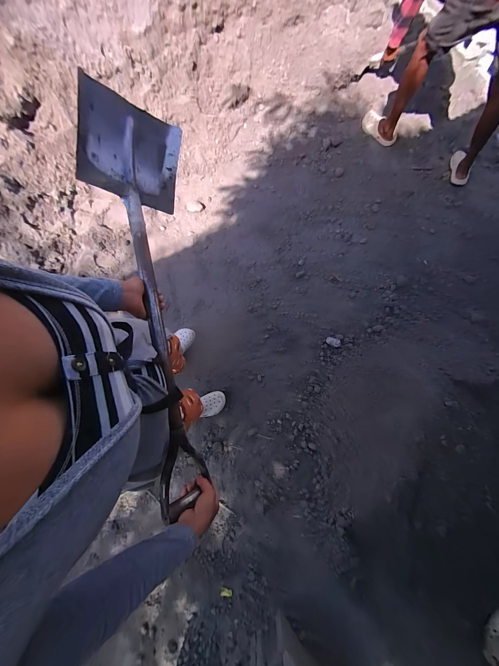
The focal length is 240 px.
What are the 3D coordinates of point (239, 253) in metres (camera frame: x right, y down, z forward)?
(-0.066, -0.513, 1.570)

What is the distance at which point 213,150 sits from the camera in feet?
5.692

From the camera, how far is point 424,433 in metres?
1.019

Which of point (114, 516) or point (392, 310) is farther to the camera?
point (392, 310)

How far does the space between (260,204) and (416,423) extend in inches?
60.61

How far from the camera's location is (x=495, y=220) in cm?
165.9

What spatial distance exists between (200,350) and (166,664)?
1.351m

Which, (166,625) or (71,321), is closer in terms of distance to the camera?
(71,321)

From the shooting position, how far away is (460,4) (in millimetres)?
1013

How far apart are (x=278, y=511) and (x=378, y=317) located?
1.176 m

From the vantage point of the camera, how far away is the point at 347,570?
1.088m

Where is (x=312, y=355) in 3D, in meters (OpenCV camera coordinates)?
(0.360, 0.128, 1.399)

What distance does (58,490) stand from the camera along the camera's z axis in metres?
0.175

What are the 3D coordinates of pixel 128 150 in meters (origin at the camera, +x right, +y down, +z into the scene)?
(-0.294, -0.443, 0.594)

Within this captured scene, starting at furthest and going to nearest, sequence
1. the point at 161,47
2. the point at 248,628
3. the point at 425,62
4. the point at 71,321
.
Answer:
the point at 161,47 > the point at 425,62 > the point at 248,628 > the point at 71,321

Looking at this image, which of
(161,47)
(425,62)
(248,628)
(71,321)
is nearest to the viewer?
(71,321)

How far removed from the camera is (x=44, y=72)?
1471 millimetres

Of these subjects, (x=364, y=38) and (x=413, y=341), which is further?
(x=364, y=38)

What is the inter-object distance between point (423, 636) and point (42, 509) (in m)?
1.667

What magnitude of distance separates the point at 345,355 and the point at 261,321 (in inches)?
20.44

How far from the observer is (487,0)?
3.114ft

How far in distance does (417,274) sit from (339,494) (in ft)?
4.572

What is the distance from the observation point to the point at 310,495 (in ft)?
3.764
